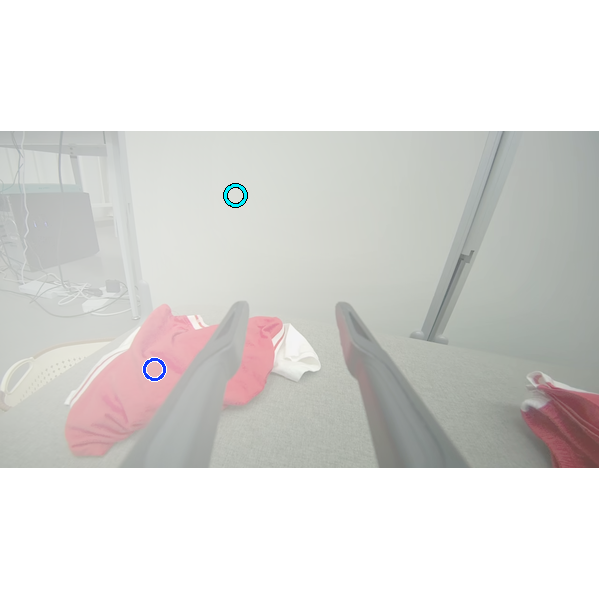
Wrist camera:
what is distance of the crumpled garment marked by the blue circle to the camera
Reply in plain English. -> That's 0.211 m.
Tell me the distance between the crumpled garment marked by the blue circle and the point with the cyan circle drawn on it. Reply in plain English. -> About 0.578 m apart.
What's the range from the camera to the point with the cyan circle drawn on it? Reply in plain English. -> Maybe 0.660 m.
